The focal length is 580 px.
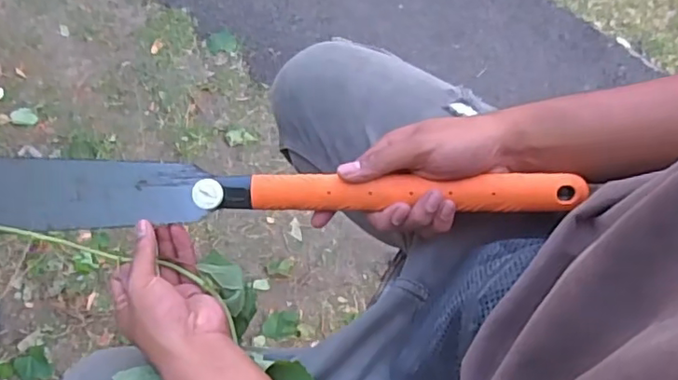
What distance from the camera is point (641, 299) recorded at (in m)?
0.284

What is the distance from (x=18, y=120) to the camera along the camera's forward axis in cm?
258.0

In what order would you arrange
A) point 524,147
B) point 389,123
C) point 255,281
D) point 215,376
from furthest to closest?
point 255,281
point 389,123
point 524,147
point 215,376

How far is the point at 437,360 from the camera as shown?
1.392ft

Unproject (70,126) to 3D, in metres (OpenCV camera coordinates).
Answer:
(-1.229, -0.293, 2.575)

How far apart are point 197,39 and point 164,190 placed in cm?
240.7

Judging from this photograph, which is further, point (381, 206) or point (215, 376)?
point (381, 206)

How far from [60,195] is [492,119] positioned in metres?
0.382

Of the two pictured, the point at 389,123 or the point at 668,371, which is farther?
the point at 389,123

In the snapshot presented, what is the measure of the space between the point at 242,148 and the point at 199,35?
651 millimetres

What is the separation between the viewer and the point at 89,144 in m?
2.516

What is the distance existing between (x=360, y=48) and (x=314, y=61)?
0.054m

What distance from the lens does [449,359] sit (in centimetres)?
42.0

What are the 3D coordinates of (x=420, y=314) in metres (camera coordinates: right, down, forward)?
(0.069, 0.106, 0.492)

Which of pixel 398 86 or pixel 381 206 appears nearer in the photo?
pixel 381 206

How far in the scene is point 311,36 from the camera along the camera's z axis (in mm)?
2724

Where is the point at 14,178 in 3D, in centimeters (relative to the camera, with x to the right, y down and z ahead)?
(-29.8, -1.1, 51.1)

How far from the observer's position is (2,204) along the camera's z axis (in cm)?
51.4

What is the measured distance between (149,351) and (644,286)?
34.0 cm

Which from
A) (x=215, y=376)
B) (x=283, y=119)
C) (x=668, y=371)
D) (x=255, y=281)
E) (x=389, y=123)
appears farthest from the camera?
(x=255, y=281)

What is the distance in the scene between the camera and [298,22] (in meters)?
2.722

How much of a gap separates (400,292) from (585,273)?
0.624 ft

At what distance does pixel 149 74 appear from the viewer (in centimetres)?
268.7
